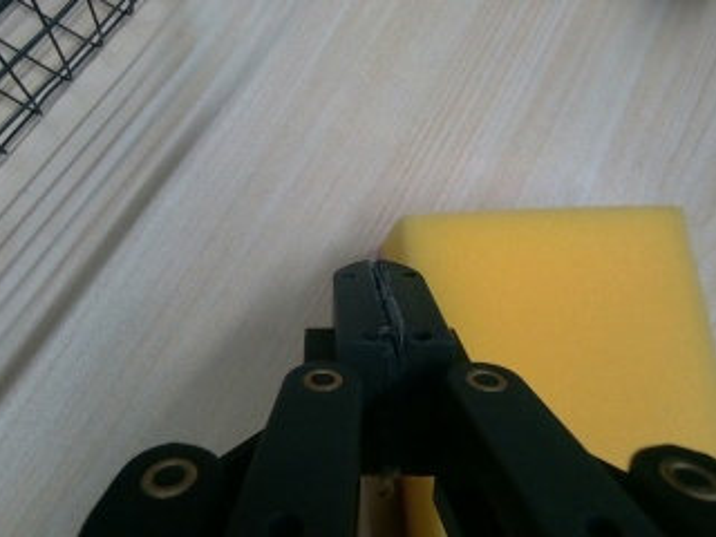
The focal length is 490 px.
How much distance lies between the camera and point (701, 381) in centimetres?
11.1

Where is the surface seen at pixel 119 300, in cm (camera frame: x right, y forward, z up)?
(-6.0, 11.8, -0.8)

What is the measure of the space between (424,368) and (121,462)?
79 millimetres

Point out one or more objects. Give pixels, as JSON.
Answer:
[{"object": "sponge", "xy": [560, 325]}]

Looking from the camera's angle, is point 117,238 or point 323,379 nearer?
point 323,379

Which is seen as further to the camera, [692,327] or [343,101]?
[343,101]

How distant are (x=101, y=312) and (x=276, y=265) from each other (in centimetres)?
4.5

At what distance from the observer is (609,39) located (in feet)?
0.558

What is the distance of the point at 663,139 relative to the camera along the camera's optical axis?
16.5 cm

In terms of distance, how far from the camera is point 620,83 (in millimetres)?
167

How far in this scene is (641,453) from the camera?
0.200 ft

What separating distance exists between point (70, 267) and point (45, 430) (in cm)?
3.9

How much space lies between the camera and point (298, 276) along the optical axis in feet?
0.423

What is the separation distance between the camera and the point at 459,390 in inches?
2.76

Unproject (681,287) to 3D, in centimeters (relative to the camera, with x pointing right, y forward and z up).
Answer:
(7.5, 11.6, -0.4)

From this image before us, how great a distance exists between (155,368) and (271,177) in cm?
5.8

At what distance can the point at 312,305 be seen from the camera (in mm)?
128
